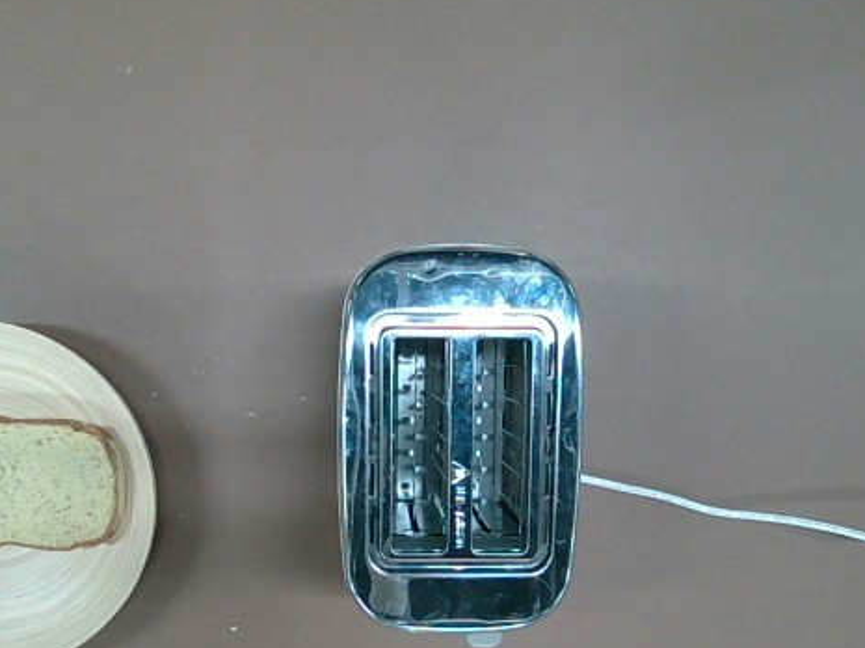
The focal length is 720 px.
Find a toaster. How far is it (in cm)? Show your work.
Pixel: (460, 373)
Endpoints: (460, 246), (460, 632)
Apparent span = 632 − 246 = 386 px
True span ≈ 24.8 cm
Distance from the camera = focal length × true span ÷ apparent span = 720 × 24.8 ÷ 386 = 46.3 cm
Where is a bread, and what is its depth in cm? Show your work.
Pixel: (41, 485)
Endpoints: (38, 419), (38, 548)
Apparent span = 548 − 419 = 129 px
True span ≈ 10.9 cm
Distance from the camera = focal length × true span ÷ apparent span = 720 × 10.9 ÷ 129 = 60.8 cm
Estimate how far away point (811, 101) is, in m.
0.613
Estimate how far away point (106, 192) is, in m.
0.612
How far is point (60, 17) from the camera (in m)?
0.598
